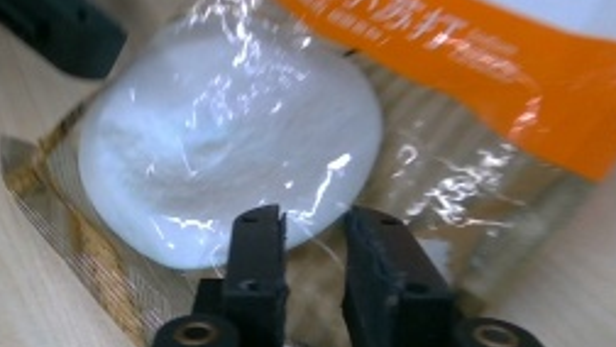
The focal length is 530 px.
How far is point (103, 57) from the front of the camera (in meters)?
0.144

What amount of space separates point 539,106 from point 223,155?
0.272 ft

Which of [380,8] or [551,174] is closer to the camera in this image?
[551,174]

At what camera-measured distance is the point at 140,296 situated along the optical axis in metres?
0.144

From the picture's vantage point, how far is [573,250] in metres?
0.151

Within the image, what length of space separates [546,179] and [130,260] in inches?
4.35

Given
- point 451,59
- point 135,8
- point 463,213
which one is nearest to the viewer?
point 463,213

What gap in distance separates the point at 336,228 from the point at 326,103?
35 millimetres

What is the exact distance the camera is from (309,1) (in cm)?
17.1

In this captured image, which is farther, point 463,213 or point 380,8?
point 380,8

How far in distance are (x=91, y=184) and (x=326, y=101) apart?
7.1 centimetres

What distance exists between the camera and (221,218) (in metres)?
0.136

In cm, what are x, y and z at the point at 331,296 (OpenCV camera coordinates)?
(0.5, 3.0, 12.6)

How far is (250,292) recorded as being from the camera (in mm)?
72

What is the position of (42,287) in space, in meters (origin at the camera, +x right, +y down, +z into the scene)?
(-0.084, 0.036, 0.160)

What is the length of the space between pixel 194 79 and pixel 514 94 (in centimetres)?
8.8

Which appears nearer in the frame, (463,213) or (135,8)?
(463,213)

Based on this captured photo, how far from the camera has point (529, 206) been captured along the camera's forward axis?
0.134 m

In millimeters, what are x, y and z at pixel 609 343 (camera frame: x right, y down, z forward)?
(76, 43, 138)

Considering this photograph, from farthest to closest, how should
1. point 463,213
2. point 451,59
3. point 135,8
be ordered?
point 135,8 → point 451,59 → point 463,213

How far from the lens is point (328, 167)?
0.456ft

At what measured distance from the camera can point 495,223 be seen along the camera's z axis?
133 millimetres

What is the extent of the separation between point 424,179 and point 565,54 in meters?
0.052
